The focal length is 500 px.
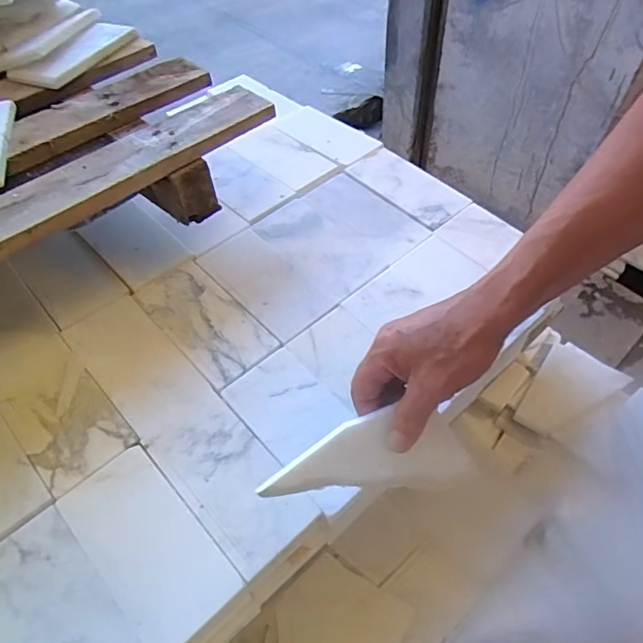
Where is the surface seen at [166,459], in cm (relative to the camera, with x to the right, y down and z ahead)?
(-12.9, 11.6, 41.8)

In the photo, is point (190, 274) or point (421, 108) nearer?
point (190, 274)

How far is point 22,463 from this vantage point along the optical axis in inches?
16.34

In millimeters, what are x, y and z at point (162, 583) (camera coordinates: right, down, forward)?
(-117, 193, 363)

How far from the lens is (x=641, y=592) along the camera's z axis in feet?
1.547

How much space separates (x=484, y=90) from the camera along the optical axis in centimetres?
150.7

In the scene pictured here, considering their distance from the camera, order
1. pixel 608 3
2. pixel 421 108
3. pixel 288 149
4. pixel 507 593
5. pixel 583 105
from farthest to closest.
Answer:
pixel 421 108
pixel 583 105
pixel 608 3
pixel 288 149
pixel 507 593

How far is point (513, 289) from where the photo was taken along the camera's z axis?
320mm

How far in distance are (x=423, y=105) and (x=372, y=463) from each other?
159.7 centimetres

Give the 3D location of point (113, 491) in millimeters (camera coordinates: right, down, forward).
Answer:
(-166, 136, 400)

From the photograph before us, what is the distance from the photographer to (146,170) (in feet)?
1.436

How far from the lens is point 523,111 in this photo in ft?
4.742

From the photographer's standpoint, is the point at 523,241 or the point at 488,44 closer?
the point at 523,241

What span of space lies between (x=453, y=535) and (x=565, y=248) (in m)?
0.358

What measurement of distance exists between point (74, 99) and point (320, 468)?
0.455m

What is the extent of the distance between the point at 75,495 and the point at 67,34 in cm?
51.3

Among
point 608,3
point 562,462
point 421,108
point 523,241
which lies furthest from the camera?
point 421,108

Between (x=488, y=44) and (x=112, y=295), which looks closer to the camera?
(x=112, y=295)

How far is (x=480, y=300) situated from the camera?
0.323 metres

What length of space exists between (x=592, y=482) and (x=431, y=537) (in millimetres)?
198

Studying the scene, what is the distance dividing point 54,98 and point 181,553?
47.2 centimetres

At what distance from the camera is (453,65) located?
60.68 inches

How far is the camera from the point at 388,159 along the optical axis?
659 mm
